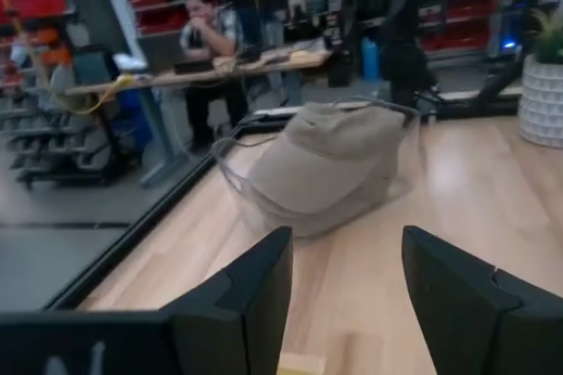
Input: Do you know how far the fingertips are from the tan hat?
A. 32.0 centimetres
B. 61.8 centimetres
Output: A. 32.0 centimetres
